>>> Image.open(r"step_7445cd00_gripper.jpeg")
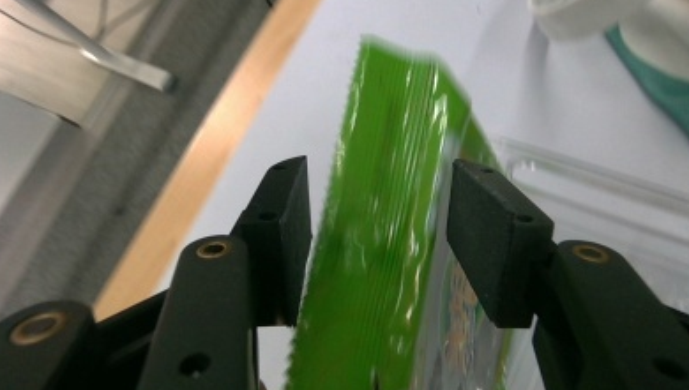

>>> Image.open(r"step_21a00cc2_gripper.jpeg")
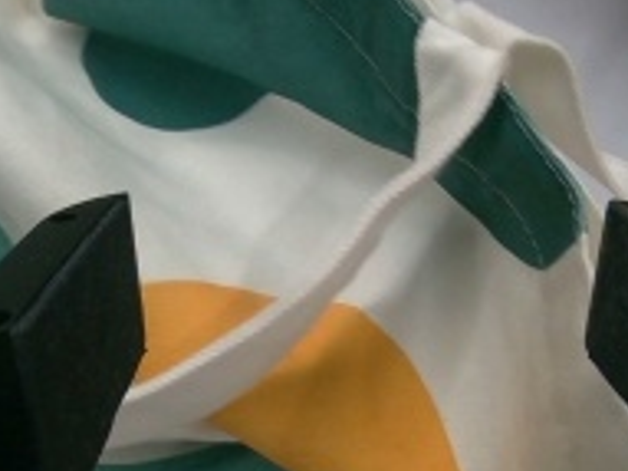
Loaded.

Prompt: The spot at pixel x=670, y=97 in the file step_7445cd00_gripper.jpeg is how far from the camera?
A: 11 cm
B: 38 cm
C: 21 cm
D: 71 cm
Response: C

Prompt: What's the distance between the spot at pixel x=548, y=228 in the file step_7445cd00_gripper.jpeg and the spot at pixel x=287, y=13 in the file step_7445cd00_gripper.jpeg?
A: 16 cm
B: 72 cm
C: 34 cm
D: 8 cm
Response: C

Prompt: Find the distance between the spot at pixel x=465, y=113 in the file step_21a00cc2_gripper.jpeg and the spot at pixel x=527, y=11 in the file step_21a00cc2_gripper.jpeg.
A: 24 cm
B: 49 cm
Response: A

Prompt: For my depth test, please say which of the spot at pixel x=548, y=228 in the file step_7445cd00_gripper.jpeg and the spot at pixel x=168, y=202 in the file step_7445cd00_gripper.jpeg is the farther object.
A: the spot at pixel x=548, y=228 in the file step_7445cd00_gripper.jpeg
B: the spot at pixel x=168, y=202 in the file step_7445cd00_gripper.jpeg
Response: B

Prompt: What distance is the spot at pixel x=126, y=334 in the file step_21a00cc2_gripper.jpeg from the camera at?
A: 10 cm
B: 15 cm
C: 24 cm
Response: A

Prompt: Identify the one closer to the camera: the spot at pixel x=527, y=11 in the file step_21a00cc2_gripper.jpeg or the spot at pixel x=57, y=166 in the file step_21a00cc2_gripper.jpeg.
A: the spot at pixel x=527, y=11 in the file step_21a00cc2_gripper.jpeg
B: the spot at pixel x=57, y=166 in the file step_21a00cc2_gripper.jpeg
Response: B

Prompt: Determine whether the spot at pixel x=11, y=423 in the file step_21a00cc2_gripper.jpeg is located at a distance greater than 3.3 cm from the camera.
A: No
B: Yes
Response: B

